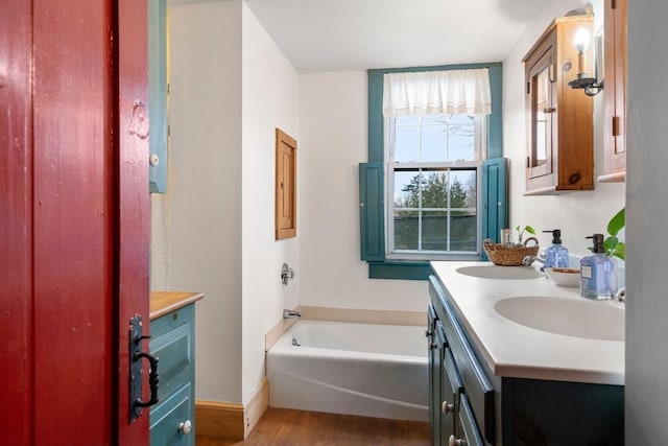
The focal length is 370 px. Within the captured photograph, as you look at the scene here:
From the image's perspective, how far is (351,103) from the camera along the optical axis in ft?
10.0

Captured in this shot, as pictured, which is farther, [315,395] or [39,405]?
[315,395]

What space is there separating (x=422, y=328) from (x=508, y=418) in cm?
234

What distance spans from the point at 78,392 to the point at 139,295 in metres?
0.20

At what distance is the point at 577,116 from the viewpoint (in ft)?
4.99

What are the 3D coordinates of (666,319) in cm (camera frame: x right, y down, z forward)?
(46, 13, 52)

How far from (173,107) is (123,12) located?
1.52m

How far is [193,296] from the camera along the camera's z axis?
1345 millimetres

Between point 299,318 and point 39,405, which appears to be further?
point 299,318

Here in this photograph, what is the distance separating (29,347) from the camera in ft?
1.70

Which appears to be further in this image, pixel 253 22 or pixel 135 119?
pixel 253 22

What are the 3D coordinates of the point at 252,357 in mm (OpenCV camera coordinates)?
(-485, 796, 2205)

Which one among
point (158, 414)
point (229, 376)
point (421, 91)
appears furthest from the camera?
point (421, 91)

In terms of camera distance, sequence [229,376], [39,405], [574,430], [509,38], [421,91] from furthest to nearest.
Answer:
[421,91] > [509,38] > [229,376] > [574,430] > [39,405]

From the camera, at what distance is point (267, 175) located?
2.45 meters

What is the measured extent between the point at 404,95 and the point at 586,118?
1620 mm

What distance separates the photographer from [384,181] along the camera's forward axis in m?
3.03

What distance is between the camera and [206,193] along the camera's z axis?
6.84 ft

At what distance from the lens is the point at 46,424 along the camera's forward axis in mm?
544

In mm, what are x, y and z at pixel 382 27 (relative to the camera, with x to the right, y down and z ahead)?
(304, -1221, 2332)

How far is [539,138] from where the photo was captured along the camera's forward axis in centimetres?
180

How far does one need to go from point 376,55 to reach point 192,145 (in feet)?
4.96

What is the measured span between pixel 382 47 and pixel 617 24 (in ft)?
5.84
